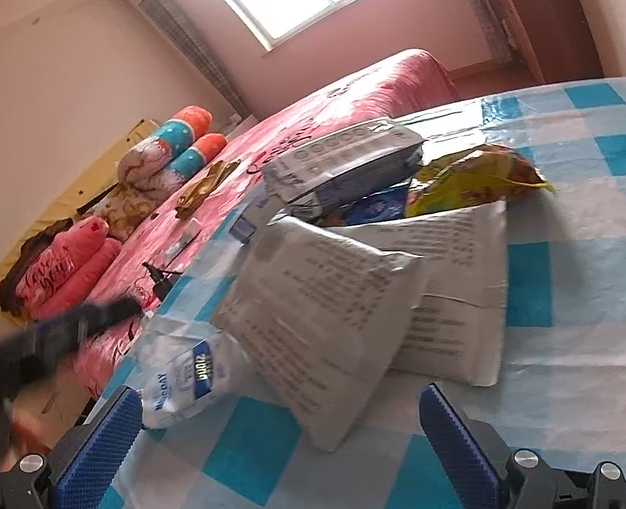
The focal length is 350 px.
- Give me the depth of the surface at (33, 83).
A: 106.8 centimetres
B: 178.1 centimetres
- B
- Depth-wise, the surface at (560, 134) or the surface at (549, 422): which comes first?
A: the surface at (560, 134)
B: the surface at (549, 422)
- B
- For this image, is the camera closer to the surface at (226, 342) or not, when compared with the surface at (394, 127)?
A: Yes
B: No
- A
